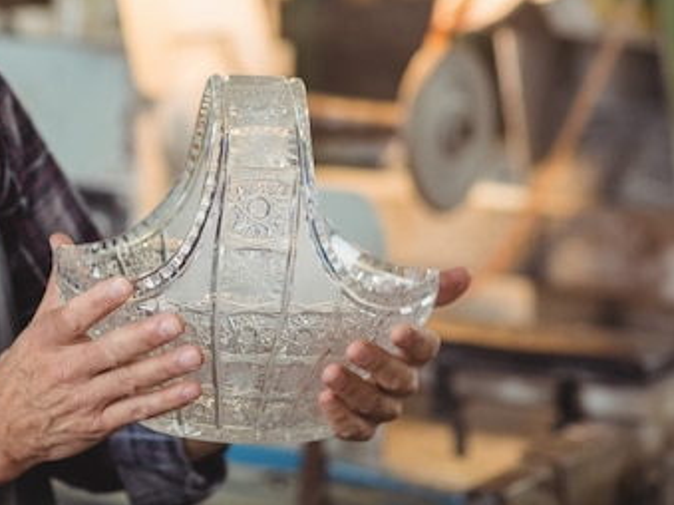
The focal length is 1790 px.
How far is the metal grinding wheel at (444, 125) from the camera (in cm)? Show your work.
Edge pixels: (472, 48), (431, 207)
Actual size ~ 30.4 cm
Apparent size = sqrt((472 - 431)**2 + (207 - 48)**2) = 164 px
Distance = focal length * actual size / apparent size = 1790 * 30.4 / 164 = 331.8 cm
